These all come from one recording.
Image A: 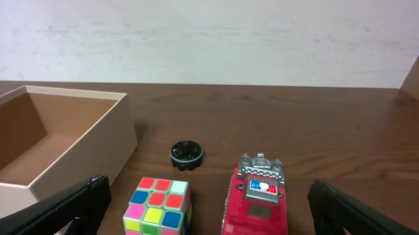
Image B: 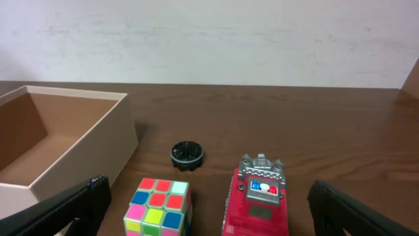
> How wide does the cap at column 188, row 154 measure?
5.1 centimeters.
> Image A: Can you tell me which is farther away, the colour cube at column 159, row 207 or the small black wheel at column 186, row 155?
The small black wheel.
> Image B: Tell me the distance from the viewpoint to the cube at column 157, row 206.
21.2 centimeters.
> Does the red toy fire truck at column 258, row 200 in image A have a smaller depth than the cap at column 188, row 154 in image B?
Yes.
